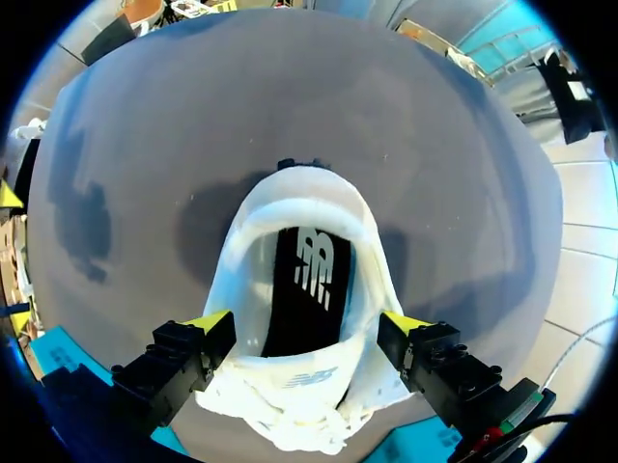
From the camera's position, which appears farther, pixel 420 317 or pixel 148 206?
pixel 420 317

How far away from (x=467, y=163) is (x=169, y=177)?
0.345m

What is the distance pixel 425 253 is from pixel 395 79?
0.680ft

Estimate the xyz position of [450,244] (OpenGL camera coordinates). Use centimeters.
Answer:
(16.3, -0.9, -19.2)

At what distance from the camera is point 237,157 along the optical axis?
0.170 m

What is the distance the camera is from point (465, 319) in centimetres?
20.3

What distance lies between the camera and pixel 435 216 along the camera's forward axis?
0.188m

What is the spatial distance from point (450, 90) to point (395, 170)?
0.609 ft

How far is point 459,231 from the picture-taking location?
0.192 m

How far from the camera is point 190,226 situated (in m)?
0.171

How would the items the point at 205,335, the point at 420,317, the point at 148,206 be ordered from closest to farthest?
the point at 205,335, the point at 148,206, the point at 420,317

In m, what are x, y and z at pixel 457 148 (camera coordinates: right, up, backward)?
(0.185, 0.109, -0.185)

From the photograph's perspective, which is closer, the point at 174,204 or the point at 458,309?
the point at 174,204

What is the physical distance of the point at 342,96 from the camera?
17.2cm

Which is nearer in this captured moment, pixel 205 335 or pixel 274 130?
pixel 205 335

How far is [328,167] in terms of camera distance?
0.177 m

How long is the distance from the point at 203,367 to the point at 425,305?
0.221 metres

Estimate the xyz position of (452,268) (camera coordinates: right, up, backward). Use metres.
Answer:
(0.170, -0.038, -0.194)

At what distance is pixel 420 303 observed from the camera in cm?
19.4

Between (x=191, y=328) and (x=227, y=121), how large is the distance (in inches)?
7.18

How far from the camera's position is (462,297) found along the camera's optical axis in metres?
0.199

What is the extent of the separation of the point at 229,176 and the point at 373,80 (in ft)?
0.622

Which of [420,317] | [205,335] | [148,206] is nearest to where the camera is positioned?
[205,335]
